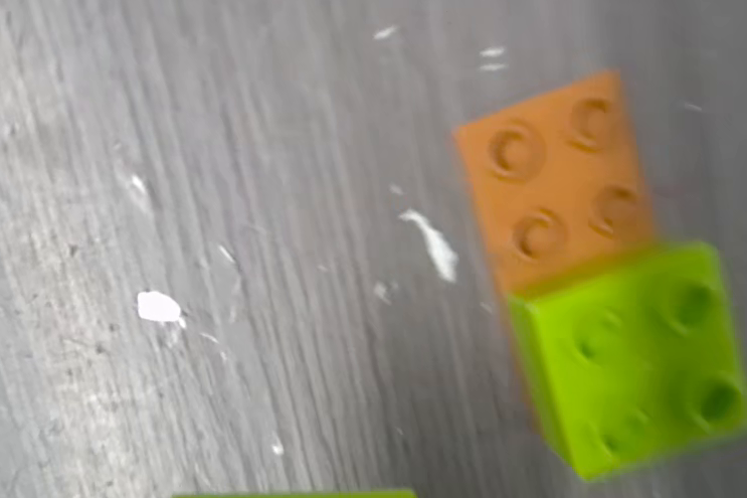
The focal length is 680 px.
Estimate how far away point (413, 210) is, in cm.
14.1
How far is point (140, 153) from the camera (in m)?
0.14
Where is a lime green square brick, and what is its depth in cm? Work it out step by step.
Pixel: (624, 336)
Opposite edges: (606, 266), (662, 456)
Span in pixels = √((662 - 606)² + (456 - 266)²) = 198 px
Physical span ≈ 3.2 cm
Depth = focal length × physical span / span in pixels = 680 × 3.2 / 198 = 11.0 cm
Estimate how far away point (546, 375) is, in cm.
11.8
